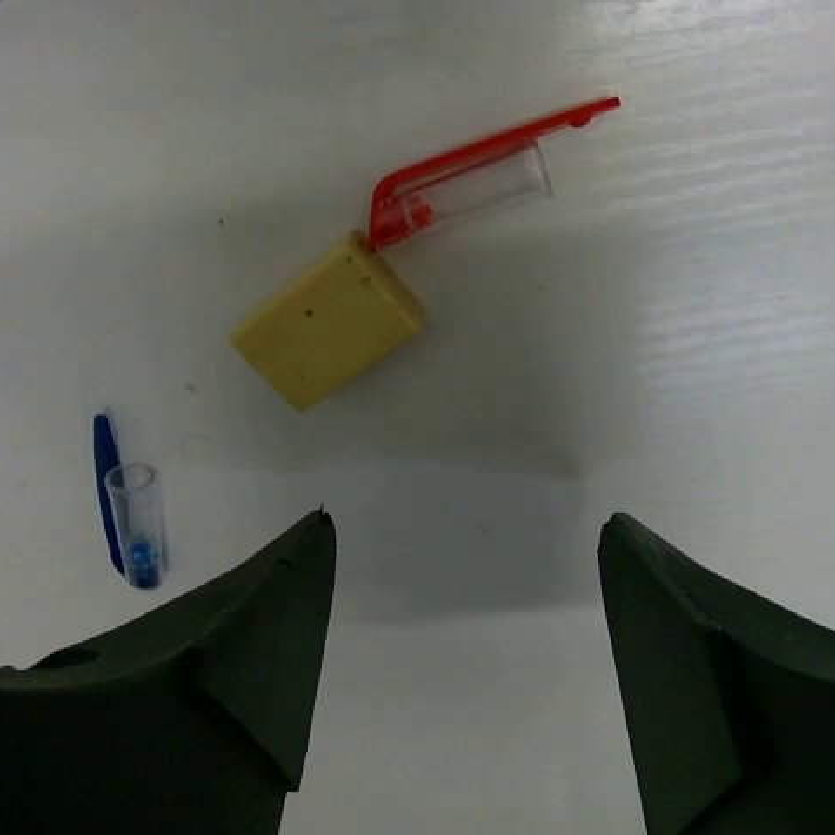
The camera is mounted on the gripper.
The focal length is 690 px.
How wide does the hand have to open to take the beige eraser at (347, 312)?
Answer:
~21 millimeters.
